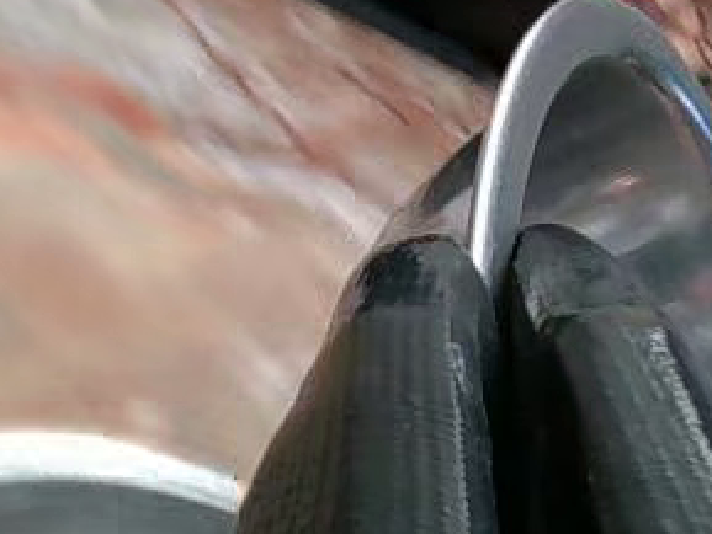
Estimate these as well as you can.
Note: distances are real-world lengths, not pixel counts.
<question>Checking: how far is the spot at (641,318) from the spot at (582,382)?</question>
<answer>0.9cm</answer>
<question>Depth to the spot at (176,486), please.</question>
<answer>21.2cm</answer>
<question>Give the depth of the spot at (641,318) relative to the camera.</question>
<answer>7.4cm</answer>
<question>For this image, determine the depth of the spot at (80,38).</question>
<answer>49.7cm</answer>
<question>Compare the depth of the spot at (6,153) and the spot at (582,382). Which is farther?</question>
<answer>The spot at (6,153)</answer>
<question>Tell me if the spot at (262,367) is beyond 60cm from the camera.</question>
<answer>No</answer>
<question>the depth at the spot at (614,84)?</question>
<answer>15.7cm</answer>
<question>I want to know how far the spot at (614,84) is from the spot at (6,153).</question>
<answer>27.3cm</answer>
